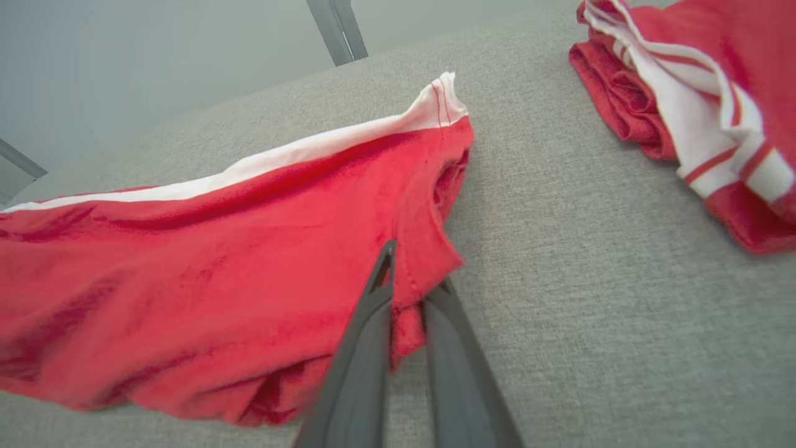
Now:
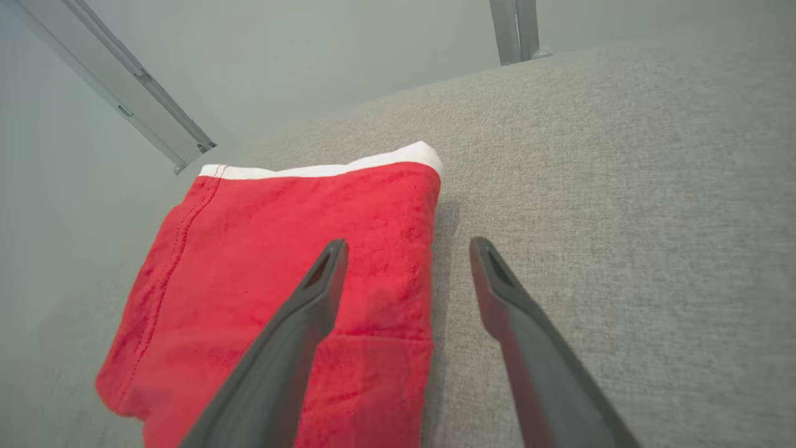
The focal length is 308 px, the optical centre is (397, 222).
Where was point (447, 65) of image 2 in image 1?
[289, 75]
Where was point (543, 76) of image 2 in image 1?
[315, 82]
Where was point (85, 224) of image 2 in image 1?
out of view
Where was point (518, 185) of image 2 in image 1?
hidden
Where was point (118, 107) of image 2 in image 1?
out of view
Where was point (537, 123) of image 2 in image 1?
[295, 121]
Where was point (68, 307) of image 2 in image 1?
out of view
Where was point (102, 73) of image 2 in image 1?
out of view
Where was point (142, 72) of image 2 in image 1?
out of view
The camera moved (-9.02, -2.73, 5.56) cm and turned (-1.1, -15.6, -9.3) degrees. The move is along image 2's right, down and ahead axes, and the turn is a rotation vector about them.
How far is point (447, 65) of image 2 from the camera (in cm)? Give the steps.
In image 1: (289, 75)
Lens distortion: small
With the camera's turn undone = (289, 75) rotated by (1.1, 15.6, 9.3) degrees = (400, 66)
Shift in x = 400 - 447 = -47 px
Pixels from centre = 400 - 397 = 3 px
Depth = (focal length * move right - pixels from centre * move ahead) / shift = (308 * (-9.02) - 3 * 5.56) / (-47) = (-2778.16 - 16.68) / (-47) = -2794.84 / (-47) = 59.5 cm
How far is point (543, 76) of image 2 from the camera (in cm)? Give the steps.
In image 1: (315, 82)
Lens distortion: small
With the camera's turn undone = (315, 82) rotated by (1.1, 15.6, 9.3) degrees = (424, 74)
Shift in x = 424 - 543 = -119 px
Pixels from centre = 424 - 397 = 27 px
Depth = (focal length * move right - pixels from centre * move ahead) / shift = (308 * (-9.02) - 27 * 5.56) / (-119) = (-2778.16 - 150.12) / (-119) = -2928.28 / (-119) = 24.6 cm
